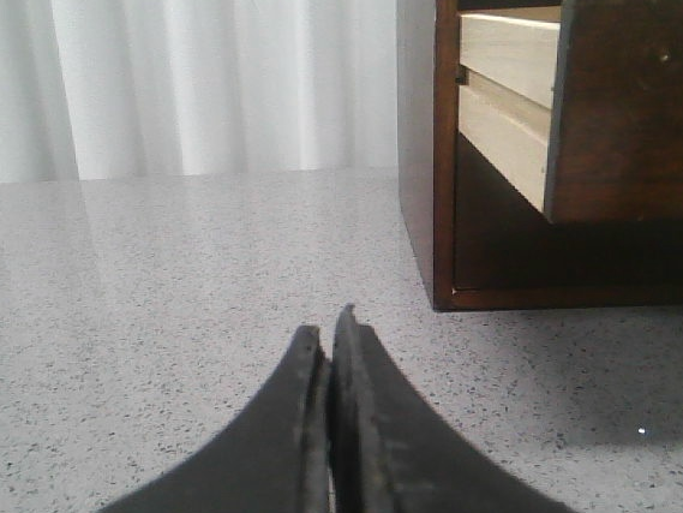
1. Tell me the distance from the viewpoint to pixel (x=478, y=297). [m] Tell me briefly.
I'd estimate 0.367 meters.
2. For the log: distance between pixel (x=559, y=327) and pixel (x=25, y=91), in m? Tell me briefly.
That's roughly 0.687 meters.
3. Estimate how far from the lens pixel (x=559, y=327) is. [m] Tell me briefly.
Roughly 0.347 meters from the viewpoint.
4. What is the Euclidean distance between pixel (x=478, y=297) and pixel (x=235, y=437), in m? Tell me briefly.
Estimated: 0.310 meters.
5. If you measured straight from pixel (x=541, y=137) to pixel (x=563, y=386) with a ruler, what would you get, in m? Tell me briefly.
That's roughly 0.147 meters.
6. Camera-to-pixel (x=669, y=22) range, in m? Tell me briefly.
Roughly 0.164 meters.
